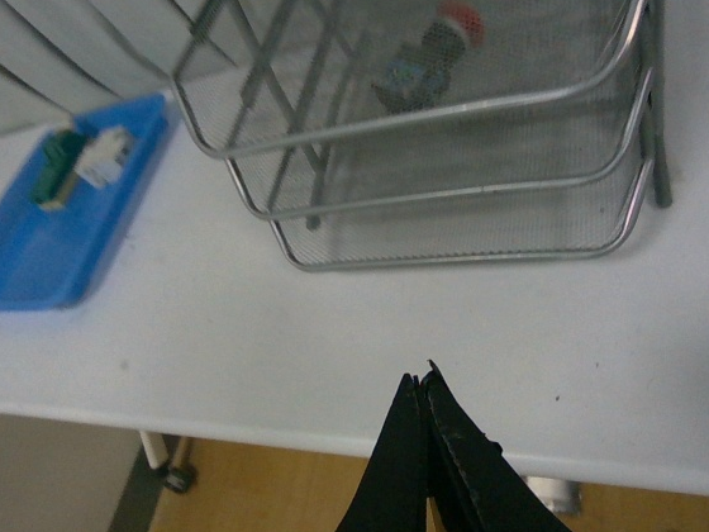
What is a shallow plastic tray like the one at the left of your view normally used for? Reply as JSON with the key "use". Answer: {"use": "holding or carrying small items"}
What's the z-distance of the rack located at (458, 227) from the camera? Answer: 0.379 metres.
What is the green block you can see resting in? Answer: The green block is in the blue tray.
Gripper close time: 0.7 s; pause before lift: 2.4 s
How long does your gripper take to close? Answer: 0.7 s
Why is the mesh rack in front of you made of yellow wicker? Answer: It isn't yellow wicker; the rack is silver-grey metal mesh.
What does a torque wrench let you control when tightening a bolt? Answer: It lets you control how much turning force is applied to the bolt.
